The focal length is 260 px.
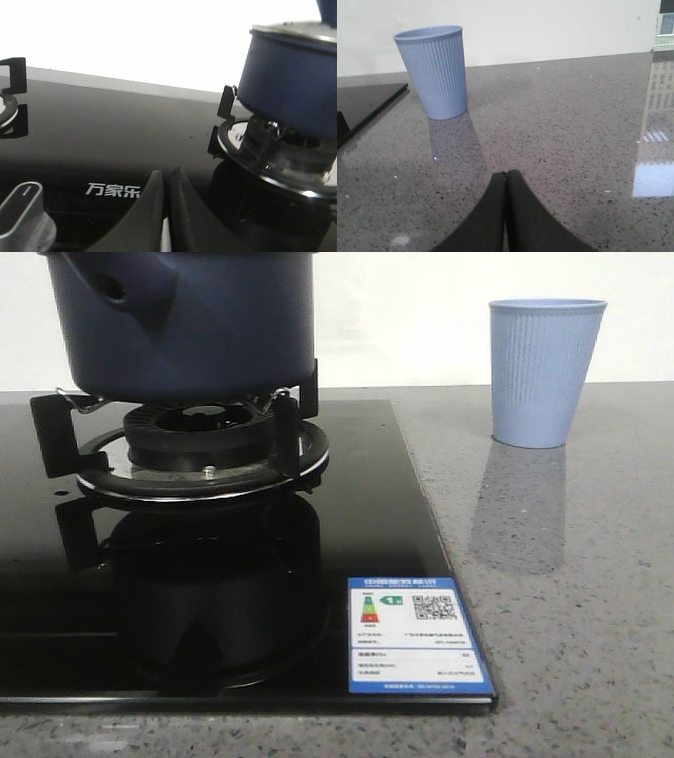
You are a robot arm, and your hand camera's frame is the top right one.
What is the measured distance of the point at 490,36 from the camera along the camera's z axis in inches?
20.77

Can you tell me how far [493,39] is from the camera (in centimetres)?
53.0

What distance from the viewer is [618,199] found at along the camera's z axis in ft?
0.63

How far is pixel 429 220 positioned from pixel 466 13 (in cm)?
42.7

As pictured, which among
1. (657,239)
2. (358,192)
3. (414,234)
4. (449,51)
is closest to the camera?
(657,239)

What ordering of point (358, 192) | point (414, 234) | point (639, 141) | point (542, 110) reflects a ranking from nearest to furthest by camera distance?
point (414, 234) < point (358, 192) < point (639, 141) < point (542, 110)

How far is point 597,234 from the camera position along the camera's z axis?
0.548ft

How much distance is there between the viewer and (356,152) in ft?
0.95

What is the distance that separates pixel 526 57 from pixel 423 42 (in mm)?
301

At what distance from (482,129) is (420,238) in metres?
0.15

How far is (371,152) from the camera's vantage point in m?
0.28

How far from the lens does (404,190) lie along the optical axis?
22.4 cm

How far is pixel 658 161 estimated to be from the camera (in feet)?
0.73

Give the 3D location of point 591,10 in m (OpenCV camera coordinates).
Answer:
(0.158, -0.209, 0.493)

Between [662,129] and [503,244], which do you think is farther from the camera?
[662,129]

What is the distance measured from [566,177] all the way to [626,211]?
0.170 ft

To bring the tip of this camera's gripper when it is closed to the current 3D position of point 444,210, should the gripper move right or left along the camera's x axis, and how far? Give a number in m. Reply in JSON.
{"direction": "left", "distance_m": 0.049}

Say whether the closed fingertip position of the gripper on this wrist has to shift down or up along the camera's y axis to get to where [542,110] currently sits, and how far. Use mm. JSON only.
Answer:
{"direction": "up", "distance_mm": 44}

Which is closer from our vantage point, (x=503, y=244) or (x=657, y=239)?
(x=503, y=244)

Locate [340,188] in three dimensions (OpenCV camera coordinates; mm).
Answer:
(-152, 62, 236)

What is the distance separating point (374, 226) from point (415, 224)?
32 millimetres

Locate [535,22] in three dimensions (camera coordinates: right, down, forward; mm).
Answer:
(55, -193, 510)

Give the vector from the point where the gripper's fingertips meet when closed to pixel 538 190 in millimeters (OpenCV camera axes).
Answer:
(24, 25, 90)

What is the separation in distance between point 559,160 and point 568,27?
14.08 inches

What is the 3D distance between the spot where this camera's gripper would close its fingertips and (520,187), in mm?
23

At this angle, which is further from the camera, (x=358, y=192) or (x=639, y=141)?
(x=639, y=141)

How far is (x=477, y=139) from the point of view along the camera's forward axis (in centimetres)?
28.7
